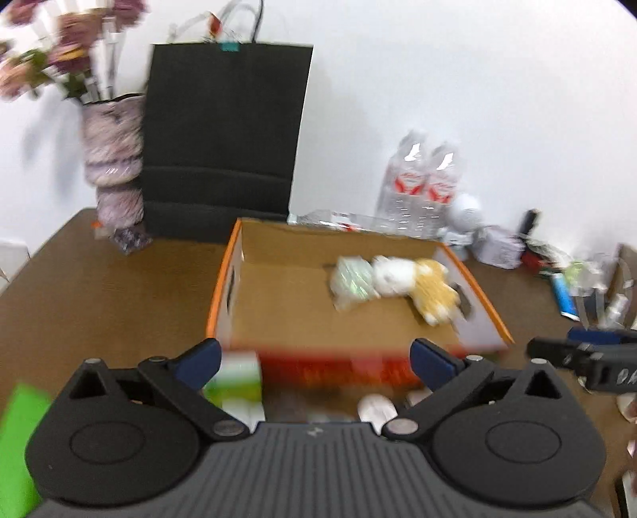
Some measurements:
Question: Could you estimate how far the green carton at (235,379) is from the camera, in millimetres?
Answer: 215 millimetres.

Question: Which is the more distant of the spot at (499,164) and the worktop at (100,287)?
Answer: The spot at (499,164).

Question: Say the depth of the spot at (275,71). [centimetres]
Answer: 33.5 centimetres.

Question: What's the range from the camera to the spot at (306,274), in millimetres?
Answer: 437 millimetres.

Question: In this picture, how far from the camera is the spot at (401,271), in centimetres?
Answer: 40.2 centimetres.

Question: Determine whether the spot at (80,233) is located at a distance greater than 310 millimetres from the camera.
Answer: Yep.

